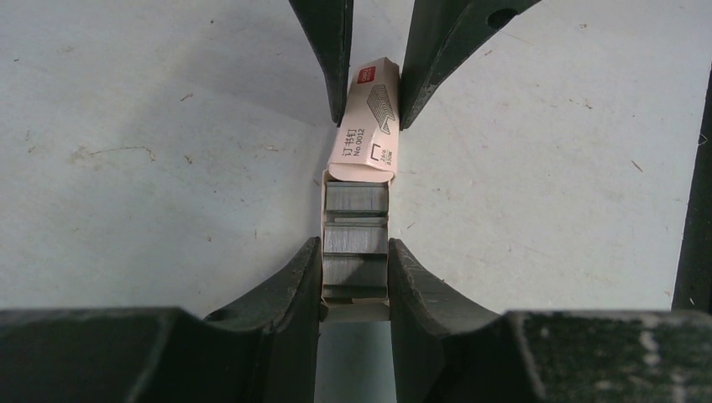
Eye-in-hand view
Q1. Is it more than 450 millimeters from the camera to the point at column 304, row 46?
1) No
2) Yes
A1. 1) No

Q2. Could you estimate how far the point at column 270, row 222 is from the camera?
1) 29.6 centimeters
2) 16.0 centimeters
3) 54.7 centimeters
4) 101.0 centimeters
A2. 2) 16.0 centimeters

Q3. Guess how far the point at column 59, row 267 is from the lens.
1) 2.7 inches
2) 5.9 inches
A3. 2) 5.9 inches

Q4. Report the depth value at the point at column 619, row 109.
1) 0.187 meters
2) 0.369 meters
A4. 1) 0.187 meters

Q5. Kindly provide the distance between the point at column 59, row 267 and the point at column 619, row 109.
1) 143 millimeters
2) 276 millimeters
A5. 2) 276 millimeters

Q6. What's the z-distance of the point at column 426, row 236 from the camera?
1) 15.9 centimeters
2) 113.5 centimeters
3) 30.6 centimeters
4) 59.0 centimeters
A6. 1) 15.9 centimeters

